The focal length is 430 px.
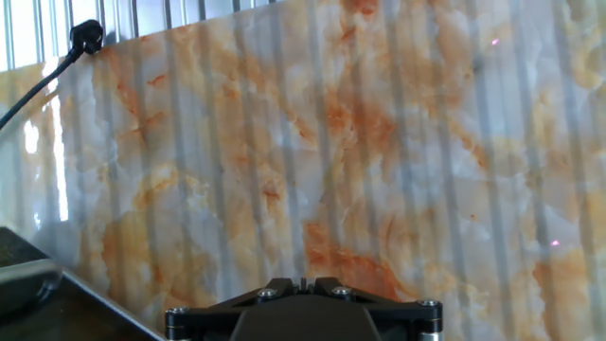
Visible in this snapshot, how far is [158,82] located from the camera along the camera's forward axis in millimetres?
479

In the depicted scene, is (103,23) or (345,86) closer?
(345,86)

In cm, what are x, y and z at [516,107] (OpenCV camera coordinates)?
(20.6, -6.8, 42.3)

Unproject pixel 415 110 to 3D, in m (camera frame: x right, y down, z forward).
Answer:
(0.111, -0.068, 0.437)

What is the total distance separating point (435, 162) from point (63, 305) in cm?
41.8

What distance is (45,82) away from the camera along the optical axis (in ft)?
1.60

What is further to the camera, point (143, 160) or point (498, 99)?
point (143, 160)

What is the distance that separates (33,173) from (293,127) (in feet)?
1.01

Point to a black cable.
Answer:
(85, 37)

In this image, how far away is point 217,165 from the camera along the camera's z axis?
0.47m

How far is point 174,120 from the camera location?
0.47 metres

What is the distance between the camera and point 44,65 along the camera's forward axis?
0.50 m

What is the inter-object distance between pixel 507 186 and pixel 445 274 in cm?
10.6

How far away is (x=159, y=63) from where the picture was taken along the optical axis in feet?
1.57

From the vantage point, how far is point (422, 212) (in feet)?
1.42

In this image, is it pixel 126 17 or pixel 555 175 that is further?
pixel 126 17

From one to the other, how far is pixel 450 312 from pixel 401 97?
0.22 metres

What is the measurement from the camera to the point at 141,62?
48.3cm
